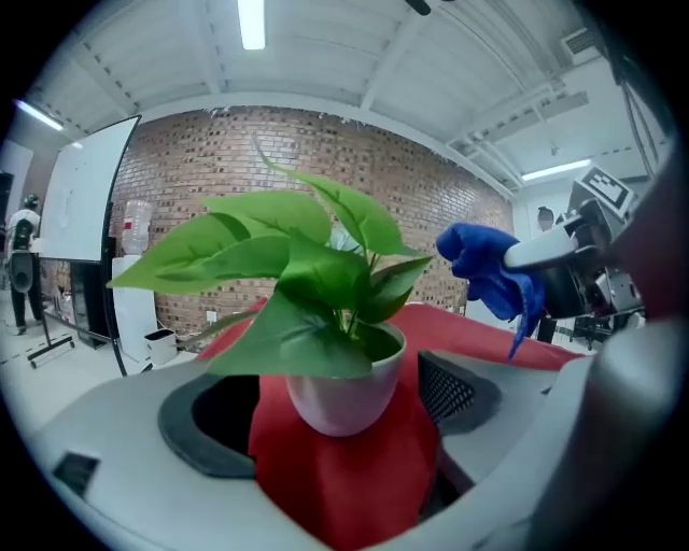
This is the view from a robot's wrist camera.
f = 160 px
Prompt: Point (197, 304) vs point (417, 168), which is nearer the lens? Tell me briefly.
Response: Point (197, 304), by the look of it.

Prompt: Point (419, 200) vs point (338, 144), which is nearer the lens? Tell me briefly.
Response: Point (338, 144), by the look of it.

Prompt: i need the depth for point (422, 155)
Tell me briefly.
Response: I'd estimate 1.81 m.

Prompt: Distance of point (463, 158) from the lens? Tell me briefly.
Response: 2.01 m, roughly.

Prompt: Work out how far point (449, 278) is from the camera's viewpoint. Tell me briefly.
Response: The camera is 2.03 m from point (449, 278).

